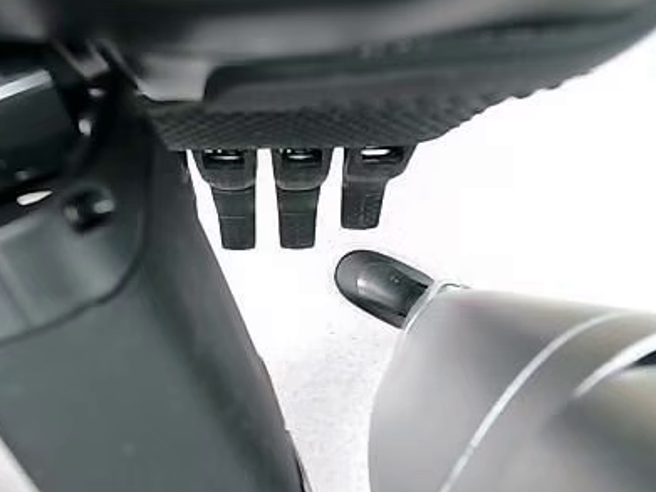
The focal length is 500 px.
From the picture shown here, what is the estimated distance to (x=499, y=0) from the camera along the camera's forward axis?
5.9cm

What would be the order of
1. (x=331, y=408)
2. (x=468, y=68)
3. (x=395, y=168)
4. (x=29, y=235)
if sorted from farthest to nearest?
(x=331, y=408) → (x=395, y=168) → (x=468, y=68) → (x=29, y=235)

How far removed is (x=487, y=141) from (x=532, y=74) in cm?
55.2

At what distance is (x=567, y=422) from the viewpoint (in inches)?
5.34

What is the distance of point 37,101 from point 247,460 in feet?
0.178

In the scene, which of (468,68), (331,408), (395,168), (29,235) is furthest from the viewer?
(331,408)

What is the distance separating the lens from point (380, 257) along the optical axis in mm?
579

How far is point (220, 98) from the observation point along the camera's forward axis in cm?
6.5

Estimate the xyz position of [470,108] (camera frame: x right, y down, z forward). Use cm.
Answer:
(1.9, -1.9, 7.7)

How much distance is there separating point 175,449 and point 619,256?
61.1 centimetres

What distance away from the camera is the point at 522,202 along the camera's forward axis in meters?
0.589

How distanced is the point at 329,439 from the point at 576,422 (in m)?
0.464

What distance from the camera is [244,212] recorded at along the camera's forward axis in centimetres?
14.2

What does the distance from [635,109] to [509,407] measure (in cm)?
54.6

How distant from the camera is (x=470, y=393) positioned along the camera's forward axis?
0.172 meters

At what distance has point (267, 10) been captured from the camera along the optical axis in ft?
0.171

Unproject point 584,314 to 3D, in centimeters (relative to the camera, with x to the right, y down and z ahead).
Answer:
(8.2, 2.3, 18.0)

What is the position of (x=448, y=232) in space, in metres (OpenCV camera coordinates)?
(0.128, -0.013, 0.587)

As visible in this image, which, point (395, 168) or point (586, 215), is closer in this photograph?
point (395, 168)

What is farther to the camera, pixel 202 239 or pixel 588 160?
pixel 588 160

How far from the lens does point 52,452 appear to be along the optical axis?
0.184 feet

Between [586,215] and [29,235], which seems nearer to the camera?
[29,235]

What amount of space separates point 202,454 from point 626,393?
0.375 ft
